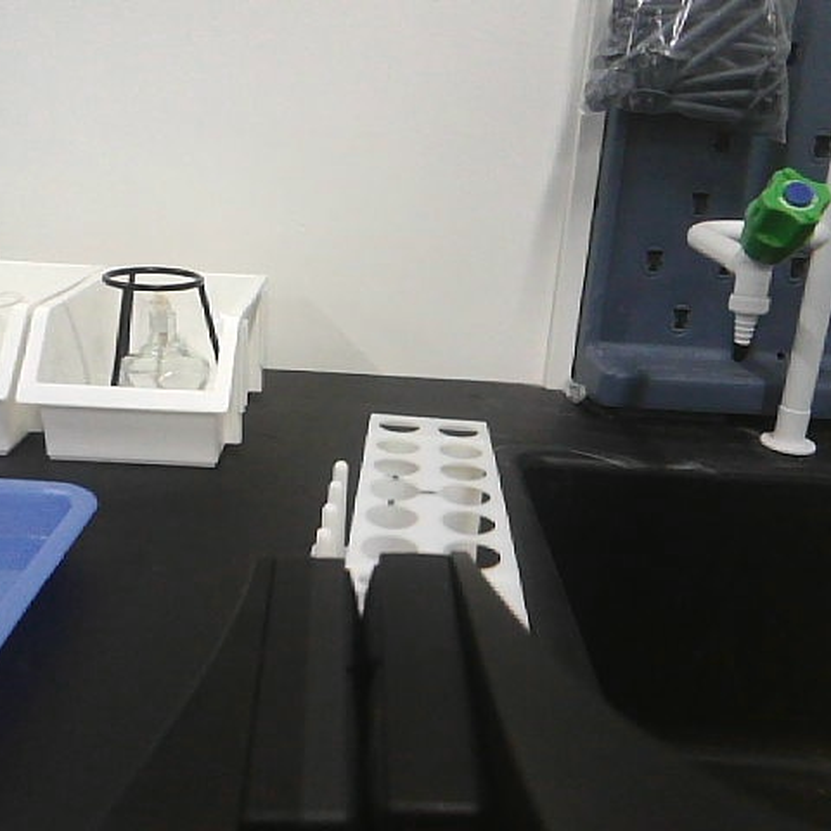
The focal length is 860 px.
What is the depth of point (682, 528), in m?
0.712
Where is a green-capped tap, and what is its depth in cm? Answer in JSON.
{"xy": [785, 215], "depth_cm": 50.7}
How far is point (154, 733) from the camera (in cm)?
38.1
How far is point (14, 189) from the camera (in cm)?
86.7
